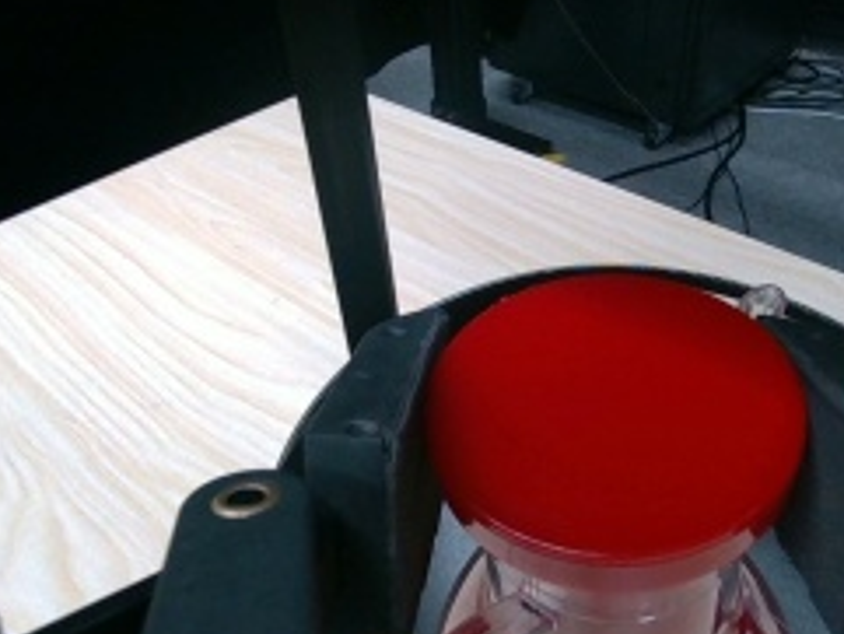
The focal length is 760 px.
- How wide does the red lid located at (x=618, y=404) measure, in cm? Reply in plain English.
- In reality, the red lid located at (x=618, y=404) is 3.9 centimeters wide.
